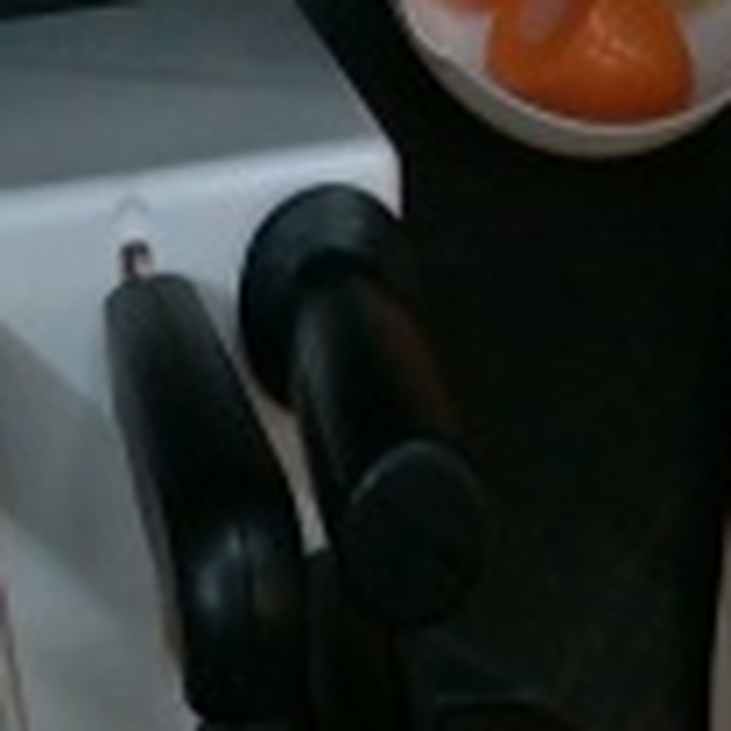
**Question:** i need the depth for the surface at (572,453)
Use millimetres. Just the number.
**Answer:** 278

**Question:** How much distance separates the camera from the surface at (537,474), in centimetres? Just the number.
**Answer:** 27.7

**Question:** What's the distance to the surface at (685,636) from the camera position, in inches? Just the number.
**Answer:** 10.7

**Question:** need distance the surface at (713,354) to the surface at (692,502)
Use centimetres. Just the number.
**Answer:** 2.9

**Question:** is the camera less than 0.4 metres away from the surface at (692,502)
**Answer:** Yep

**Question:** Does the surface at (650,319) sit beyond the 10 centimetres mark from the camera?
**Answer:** Yep

